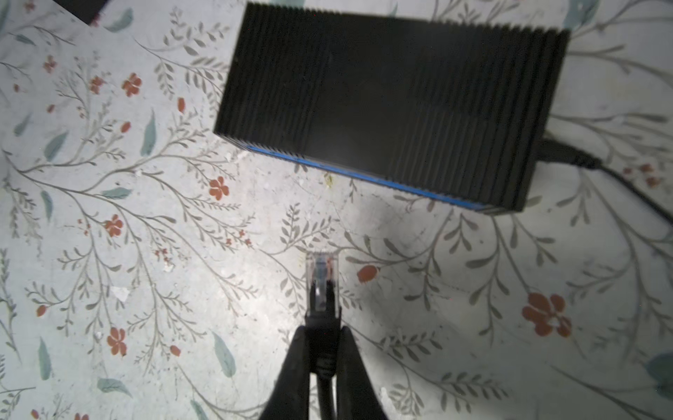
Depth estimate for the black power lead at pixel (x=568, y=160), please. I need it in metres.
The distance between the camera and the black power lead at pixel (x=568, y=160) comes out to 0.092 m.

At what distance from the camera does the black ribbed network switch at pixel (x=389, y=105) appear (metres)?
The black ribbed network switch at pixel (x=389, y=105) sits 0.101 m from the camera.

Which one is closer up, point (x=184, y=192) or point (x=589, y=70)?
Of point (x=184, y=192) and point (x=589, y=70), the shallower in depth is point (x=589, y=70).

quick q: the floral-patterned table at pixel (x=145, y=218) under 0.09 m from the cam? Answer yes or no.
no

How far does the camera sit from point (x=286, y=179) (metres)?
In this image, the depth of point (x=286, y=179) is roughly 0.139 m.

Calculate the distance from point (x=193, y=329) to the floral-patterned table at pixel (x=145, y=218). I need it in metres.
The distance from point (x=193, y=329) to the floral-patterned table at pixel (x=145, y=218) is 0.077 m.

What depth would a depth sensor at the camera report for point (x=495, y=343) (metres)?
The range from the camera to point (x=495, y=343) is 0.109 m.

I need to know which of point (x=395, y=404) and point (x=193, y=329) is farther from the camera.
For point (x=395, y=404) versus point (x=193, y=329), the deeper object is point (x=193, y=329).

